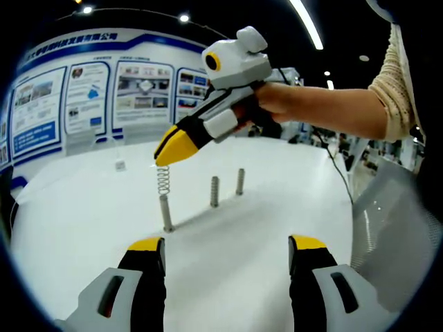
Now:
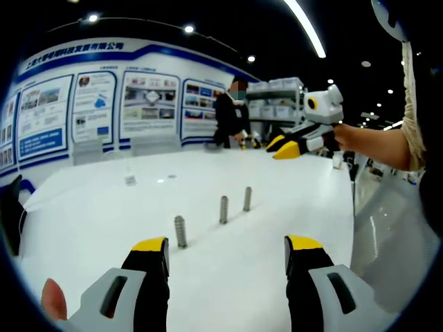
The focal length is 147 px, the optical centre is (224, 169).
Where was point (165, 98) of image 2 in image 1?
[158, 87]
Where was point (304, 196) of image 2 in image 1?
[299, 182]
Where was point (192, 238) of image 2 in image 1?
[182, 222]
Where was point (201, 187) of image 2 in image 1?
[193, 171]
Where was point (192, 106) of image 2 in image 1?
[185, 94]
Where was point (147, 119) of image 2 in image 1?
[140, 108]
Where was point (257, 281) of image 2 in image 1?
[251, 269]
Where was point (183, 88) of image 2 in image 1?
[177, 77]
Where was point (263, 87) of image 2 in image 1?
hidden
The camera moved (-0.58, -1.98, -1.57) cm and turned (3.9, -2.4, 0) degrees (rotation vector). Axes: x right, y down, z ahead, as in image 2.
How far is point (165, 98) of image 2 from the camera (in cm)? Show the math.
Same point in image 1: (158, 87)
Lens distortion: too large to triangulate
Depth by eye ≈ 196.4 cm
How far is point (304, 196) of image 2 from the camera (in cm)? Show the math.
Same point in image 1: (299, 182)
Lens distortion: too large to triangulate
Depth by eye ≈ 41.2 cm
